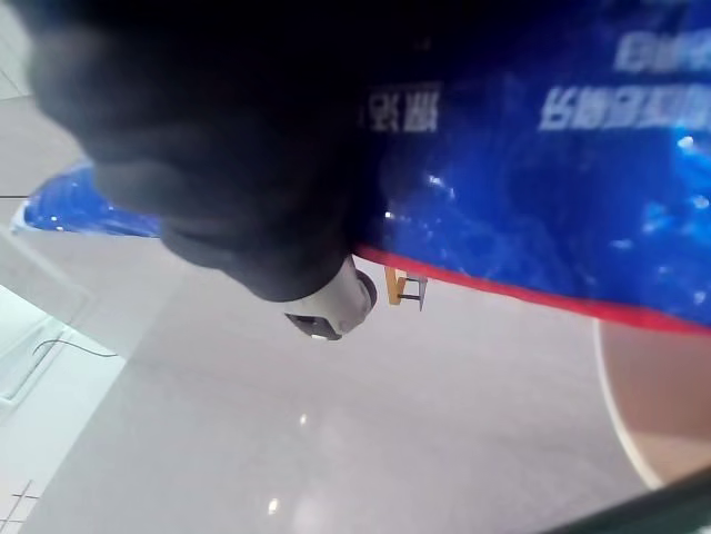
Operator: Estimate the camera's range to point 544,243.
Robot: The camera is 6.8cm from point 544,243.
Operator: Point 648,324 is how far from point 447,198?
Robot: About 4.8cm, straight-line.
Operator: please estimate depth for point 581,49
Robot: I'd say 5.8cm.
